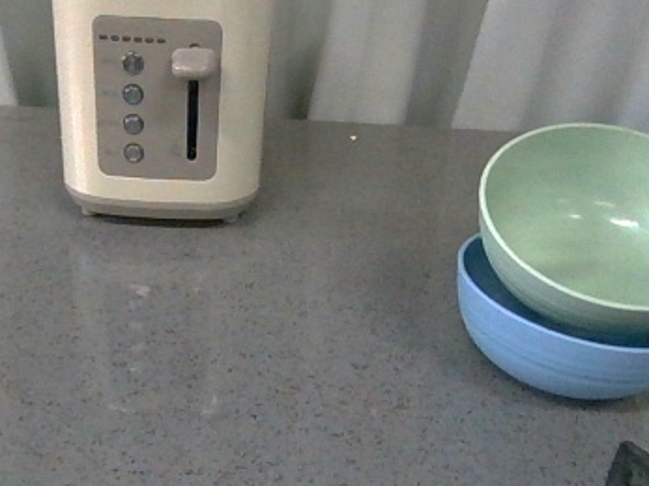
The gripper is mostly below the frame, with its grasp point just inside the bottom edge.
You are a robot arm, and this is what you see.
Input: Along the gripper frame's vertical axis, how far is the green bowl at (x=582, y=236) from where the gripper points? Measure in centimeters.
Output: 11.5 cm down
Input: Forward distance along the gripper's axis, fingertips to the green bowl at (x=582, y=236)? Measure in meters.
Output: 0.333 m
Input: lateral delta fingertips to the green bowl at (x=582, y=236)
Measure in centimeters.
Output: 21.2 cm right
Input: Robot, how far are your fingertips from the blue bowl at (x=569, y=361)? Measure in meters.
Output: 0.309 m
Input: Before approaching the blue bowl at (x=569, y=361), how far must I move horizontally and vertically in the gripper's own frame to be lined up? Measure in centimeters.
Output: 16.4 cm right; 13.4 cm down
